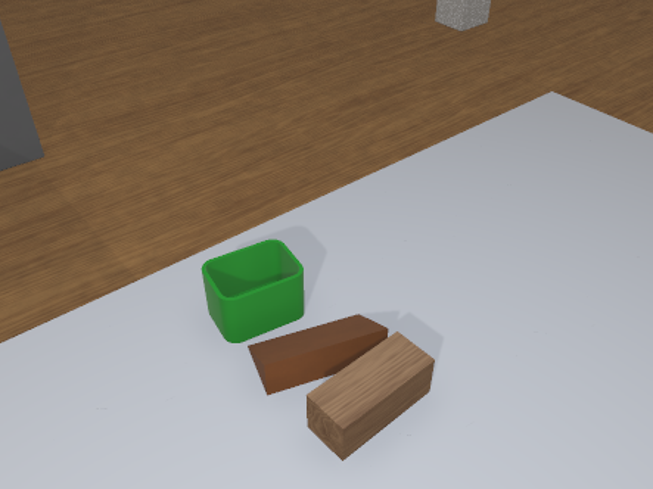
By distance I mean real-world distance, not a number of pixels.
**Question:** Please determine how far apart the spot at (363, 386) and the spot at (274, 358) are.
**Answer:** ~93 mm

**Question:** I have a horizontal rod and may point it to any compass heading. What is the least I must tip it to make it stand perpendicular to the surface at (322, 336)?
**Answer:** ~57°

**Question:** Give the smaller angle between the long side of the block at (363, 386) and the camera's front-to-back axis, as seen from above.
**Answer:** ~49°

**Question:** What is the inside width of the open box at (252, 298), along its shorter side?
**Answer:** ~64 mm

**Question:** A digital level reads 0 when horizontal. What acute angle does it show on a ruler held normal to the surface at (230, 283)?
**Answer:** ~0°

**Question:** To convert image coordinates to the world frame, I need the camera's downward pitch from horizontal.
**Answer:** ~39°

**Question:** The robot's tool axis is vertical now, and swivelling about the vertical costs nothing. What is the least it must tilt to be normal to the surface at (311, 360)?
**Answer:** ~89°

